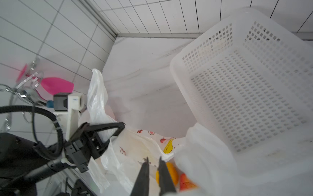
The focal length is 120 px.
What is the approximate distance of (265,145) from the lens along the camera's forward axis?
32.5cm

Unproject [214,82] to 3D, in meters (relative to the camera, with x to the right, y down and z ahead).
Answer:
(0.199, -0.049, 0.428)

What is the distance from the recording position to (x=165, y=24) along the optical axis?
0.542 metres

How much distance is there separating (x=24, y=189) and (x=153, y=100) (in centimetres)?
39.7

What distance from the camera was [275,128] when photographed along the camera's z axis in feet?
1.084

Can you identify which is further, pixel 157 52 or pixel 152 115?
pixel 157 52

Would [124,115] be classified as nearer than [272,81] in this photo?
No

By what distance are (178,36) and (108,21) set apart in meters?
0.419

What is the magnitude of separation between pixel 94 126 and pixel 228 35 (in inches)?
17.67

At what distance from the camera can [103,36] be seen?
710mm

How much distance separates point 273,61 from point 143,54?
47.9cm

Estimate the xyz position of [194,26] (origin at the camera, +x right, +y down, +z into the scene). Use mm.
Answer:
(151, -268, 496)

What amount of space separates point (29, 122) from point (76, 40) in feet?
1.323

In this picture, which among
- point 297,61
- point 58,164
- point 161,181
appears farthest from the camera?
point 297,61

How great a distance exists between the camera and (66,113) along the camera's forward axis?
9.26 inches

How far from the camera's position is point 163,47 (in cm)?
56.7

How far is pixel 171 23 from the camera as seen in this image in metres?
0.527

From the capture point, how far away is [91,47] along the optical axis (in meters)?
0.667

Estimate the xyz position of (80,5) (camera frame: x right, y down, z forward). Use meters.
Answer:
(-0.366, -0.414, 0.572)

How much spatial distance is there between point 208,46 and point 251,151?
0.309 metres

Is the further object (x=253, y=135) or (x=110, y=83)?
(x=110, y=83)

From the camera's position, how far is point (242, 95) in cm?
38.3

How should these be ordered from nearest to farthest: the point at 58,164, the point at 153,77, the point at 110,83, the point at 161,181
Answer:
the point at 161,181
the point at 58,164
the point at 153,77
the point at 110,83
